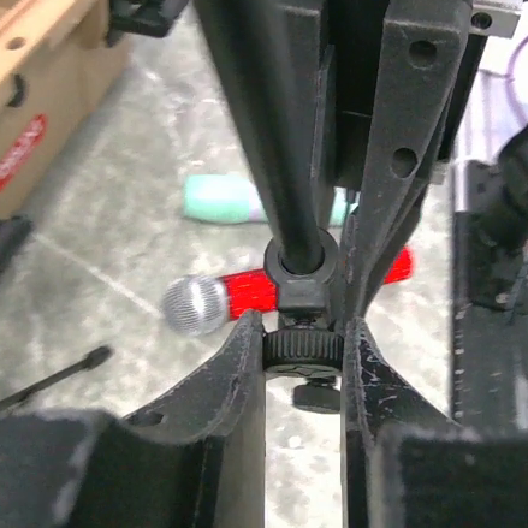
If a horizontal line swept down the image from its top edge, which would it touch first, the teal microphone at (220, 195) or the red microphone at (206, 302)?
the teal microphone
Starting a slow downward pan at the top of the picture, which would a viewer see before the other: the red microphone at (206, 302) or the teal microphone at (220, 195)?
the teal microphone
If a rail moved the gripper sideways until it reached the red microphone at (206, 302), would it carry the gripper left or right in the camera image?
left
